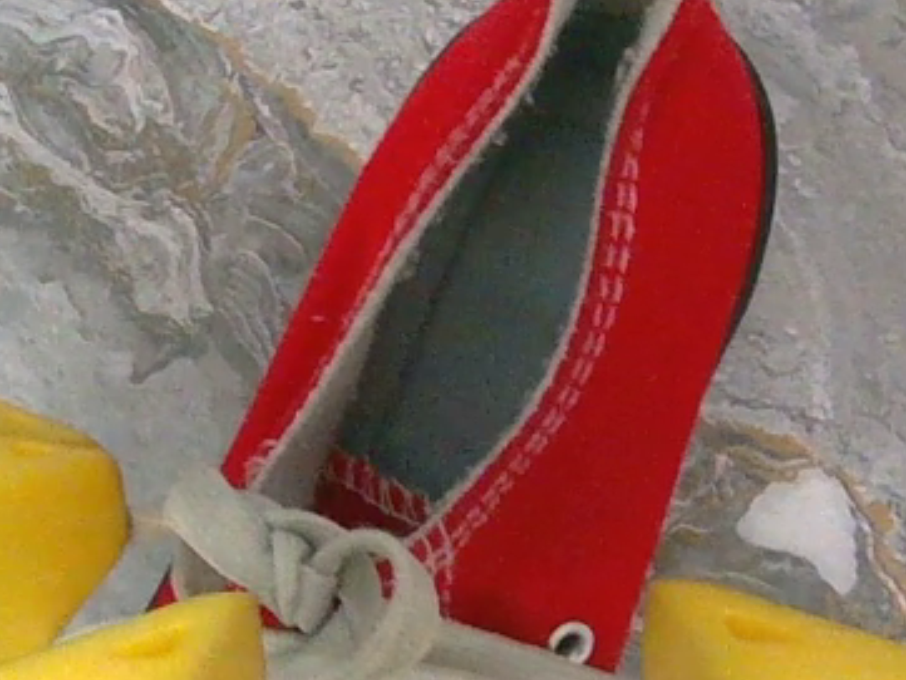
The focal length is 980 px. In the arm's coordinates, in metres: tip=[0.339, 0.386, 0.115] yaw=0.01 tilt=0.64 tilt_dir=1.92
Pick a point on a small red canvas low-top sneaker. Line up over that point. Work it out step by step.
Small red canvas low-top sneaker: at (442, 490)
Going straight down, the gripper lands at: (526, 569)
Offset right in the image ≈ -0.011 m
Offset up in the image ≈ 0.010 m
Image right, in the arm's axes = (cos(yaw), sin(yaw)) = (cos(0.01), sin(0.01)) = (1.000, 0.010)
Image up, in the arm's axes = (-sin(yaw), cos(yaw)) = (-0.010, 1.000)
Move = offset right × image right + offset up × image up = -0.011 × (1.000, 0.010) + 0.010 × (-0.010, 1.000) = (-0.011, 0.010) m
New position = tip + move = (0.339, 0.386) + (-0.011, 0.010) = (0.328, 0.396) m
Distance to move = √((-0.011)² + 0.010²) = 0.015 m
Already lined up (within 0.02 m)? 0.015 < 0.02, so yes
